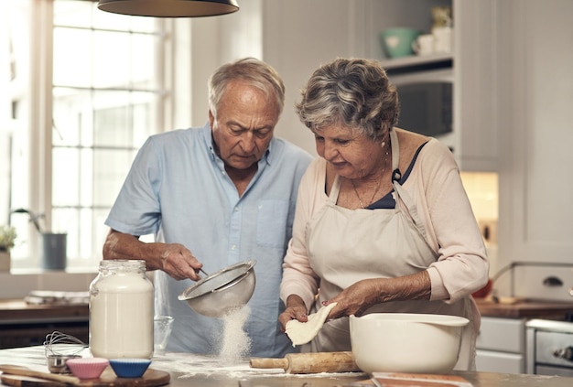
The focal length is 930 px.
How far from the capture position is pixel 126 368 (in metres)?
1.78

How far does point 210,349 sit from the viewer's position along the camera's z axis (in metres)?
2.58

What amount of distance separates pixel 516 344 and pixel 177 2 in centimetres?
221

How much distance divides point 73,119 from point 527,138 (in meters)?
2.27

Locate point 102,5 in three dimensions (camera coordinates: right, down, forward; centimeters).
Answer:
(-46, -47, 234)

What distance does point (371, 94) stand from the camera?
7.31ft

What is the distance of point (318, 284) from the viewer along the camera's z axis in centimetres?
248

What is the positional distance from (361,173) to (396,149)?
115 mm

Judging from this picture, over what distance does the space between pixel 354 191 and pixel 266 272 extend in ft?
1.29

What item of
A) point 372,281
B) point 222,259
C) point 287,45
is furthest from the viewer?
point 287,45

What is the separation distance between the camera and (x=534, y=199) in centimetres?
434

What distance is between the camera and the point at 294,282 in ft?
7.85

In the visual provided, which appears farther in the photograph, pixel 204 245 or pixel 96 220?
pixel 96 220

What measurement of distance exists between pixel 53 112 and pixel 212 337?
2.53 m

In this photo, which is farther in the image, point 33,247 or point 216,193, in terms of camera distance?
point 33,247

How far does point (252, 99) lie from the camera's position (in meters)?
2.48

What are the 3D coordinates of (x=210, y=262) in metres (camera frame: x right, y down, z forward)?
(-0.21, 0.19, 2.60)

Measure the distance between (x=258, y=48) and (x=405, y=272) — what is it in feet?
8.07

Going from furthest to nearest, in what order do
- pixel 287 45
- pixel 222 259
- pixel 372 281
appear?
1. pixel 287 45
2. pixel 222 259
3. pixel 372 281

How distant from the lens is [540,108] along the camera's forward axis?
4.33 meters

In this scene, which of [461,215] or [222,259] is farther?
[222,259]

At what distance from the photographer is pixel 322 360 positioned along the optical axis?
1.98 m

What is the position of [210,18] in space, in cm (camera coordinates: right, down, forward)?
(-39, -91, 486)
